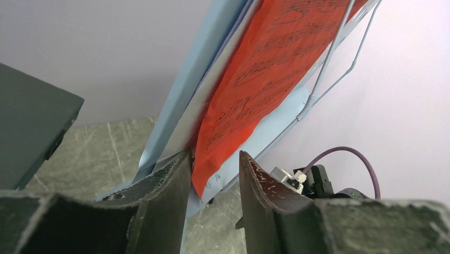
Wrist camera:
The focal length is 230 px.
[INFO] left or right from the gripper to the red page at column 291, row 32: Right.
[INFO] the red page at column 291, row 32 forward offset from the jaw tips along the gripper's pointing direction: 4.7 cm.
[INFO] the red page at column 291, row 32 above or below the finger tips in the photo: Above.
